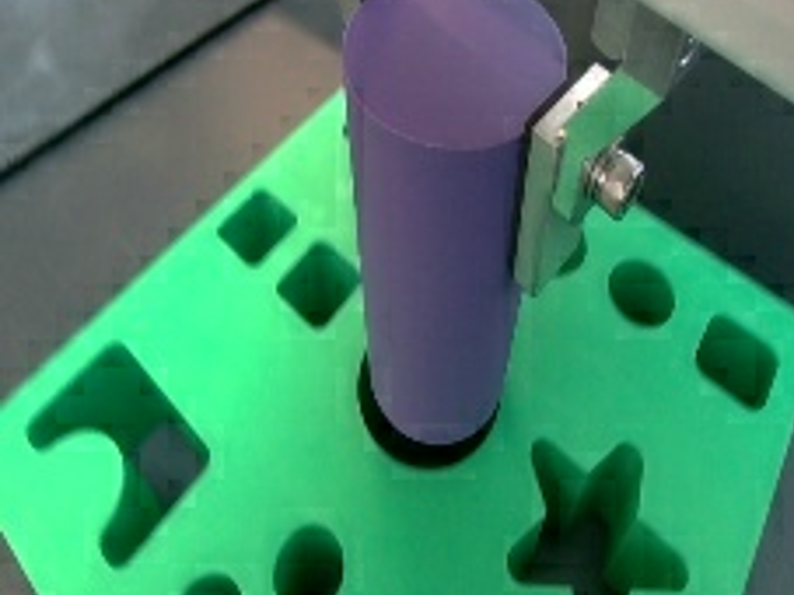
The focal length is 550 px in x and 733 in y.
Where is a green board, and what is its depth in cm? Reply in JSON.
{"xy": [197, 495], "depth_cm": 18.0}
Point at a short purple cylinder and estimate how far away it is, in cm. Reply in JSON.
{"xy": [445, 71], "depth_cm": 11.7}
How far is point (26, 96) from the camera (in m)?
0.33
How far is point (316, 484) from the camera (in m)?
0.18
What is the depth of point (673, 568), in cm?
17.6
